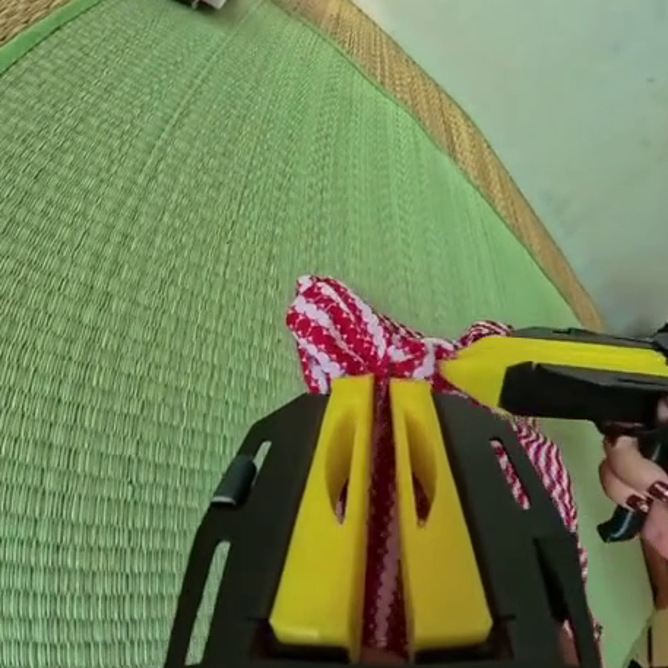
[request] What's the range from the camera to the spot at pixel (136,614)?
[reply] Approx. 14.3cm.
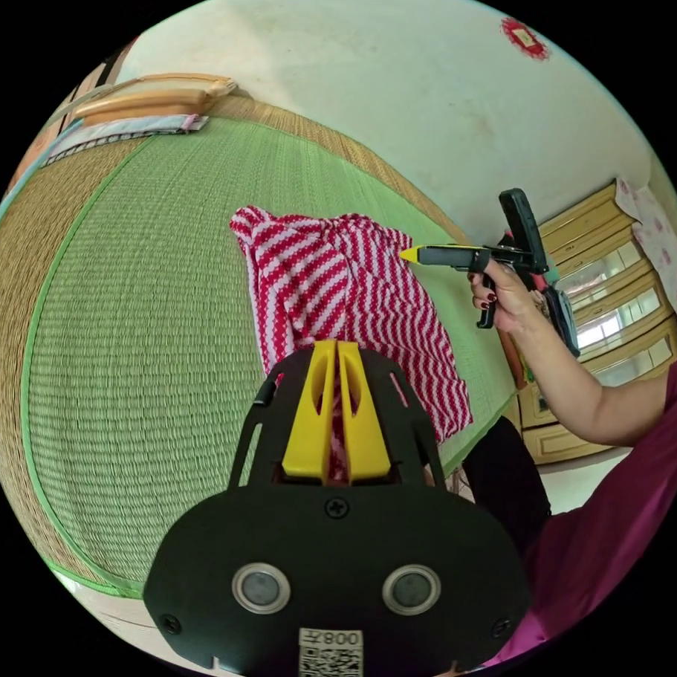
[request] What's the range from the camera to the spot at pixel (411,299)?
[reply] Approx. 39.3cm.
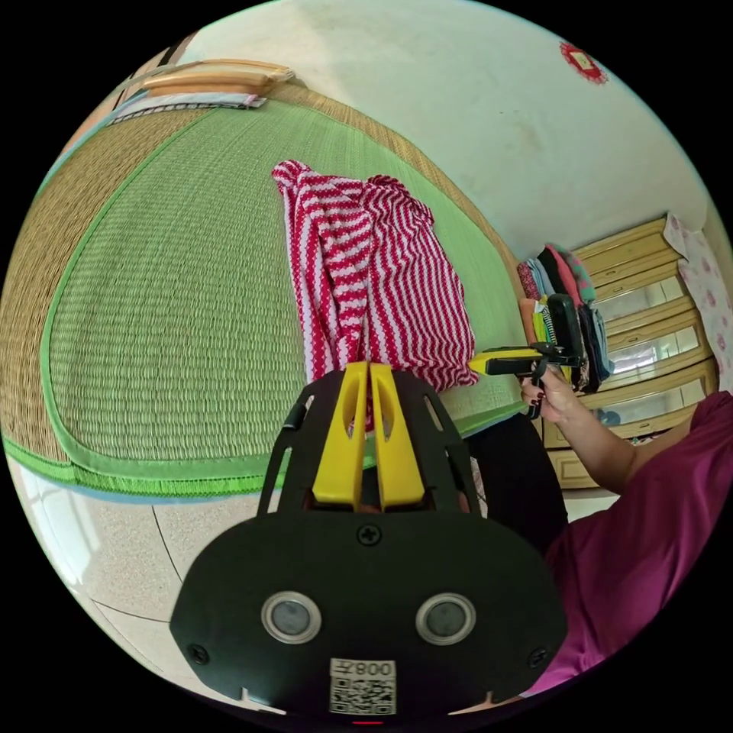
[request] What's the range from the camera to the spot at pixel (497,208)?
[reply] Approx. 109.2cm.
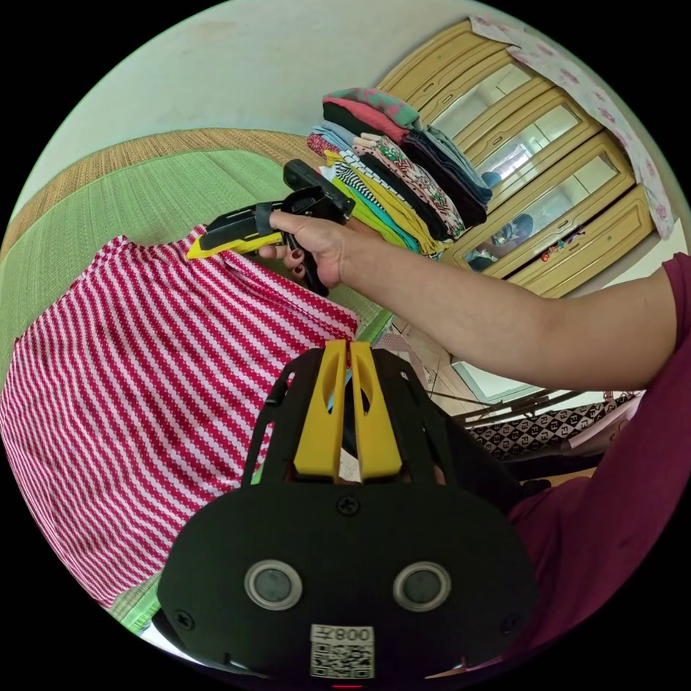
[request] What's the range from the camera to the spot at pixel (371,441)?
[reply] Approx. 7.0cm.
